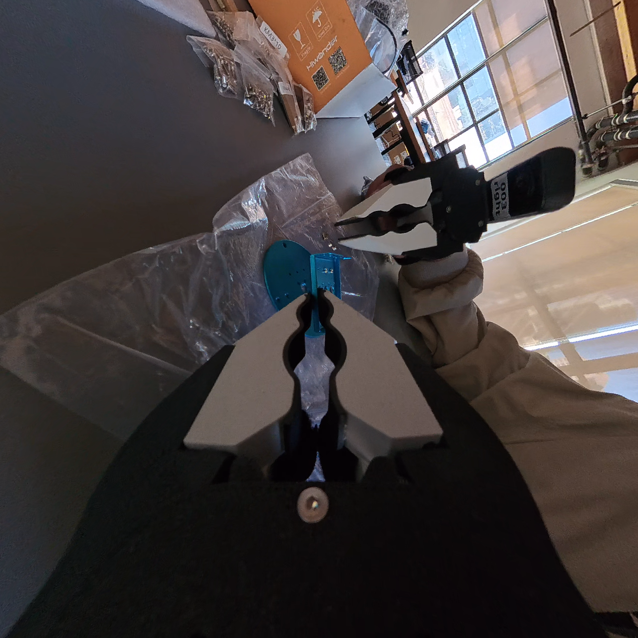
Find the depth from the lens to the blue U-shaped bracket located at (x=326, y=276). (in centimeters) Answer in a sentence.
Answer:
From where the picture was taken, the blue U-shaped bracket located at (x=326, y=276) is about 15.1 cm away.
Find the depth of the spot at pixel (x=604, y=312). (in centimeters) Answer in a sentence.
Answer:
From where the picture was taken, the spot at pixel (x=604, y=312) is about 220.9 cm away.
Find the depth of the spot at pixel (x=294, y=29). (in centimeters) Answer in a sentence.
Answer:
From where the picture was taken, the spot at pixel (x=294, y=29) is about 29.0 cm away.
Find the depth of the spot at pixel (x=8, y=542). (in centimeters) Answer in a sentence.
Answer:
From where the picture was taken, the spot at pixel (x=8, y=542) is about 6.9 cm away.
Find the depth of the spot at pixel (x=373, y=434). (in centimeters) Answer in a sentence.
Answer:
From where the picture was taken, the spot at pixel (x=373, y=434) is about 6.7 cm away.
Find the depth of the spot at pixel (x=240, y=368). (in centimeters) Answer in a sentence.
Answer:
From where the picture was taken, the spot at pixel (x=240, y=368) is about 8.5 cm away.
